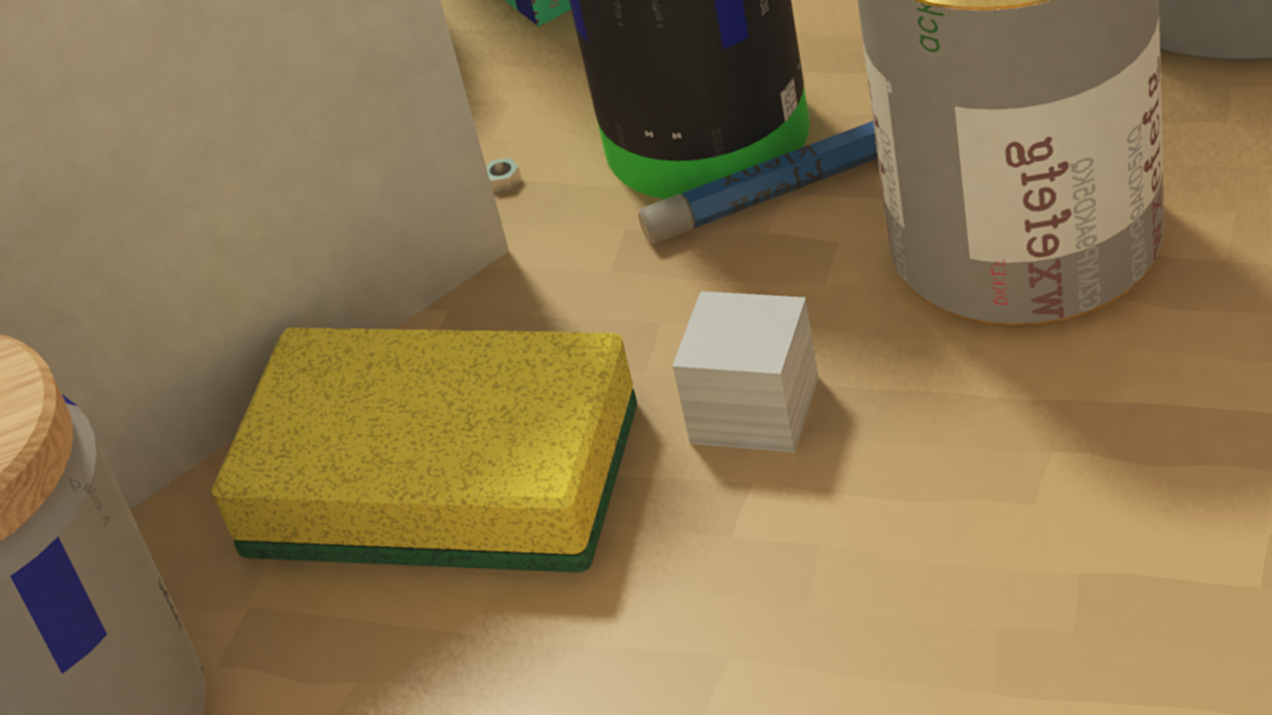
Question: Along the viewing direction, how far away is the nut at pixel (503, 175)? In cm, please. Return JSON.
Answer: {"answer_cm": 70.8}

Question: I need to know which of the block at pixel (746, 370) and the surface at (855, 33) is farther from the camera. Return JSON.
Answer: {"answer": "surface at (855, 33)"}

Question: please estimate depth for the sponge at pixel (430, 449)
In cm, please. Return JSON.
Answer: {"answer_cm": 58.8}

Question: For this image, determine the depth of the surface at (1088, 80). In cm, please. Return JSON.
Answer: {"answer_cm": 56.6}

Question: please estimate depth for the surface at (383, 425)
In cm, please. Return JSON.
Answer: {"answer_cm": 59.8}

Question: From this vantage point, how far off is the surface at (1103, 114)? In cm, please. Return JSON.
Answer: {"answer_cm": 57.5}

Question: is the surface at (622, 666) further away than 40 cm from cam
Return JSON.
Answer: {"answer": true}

Question: Can you measure the nut at pixel (503, 175) to the block at pixel (746, 370)? In cm, please. Return JSON.
Answer: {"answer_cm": 15.1}

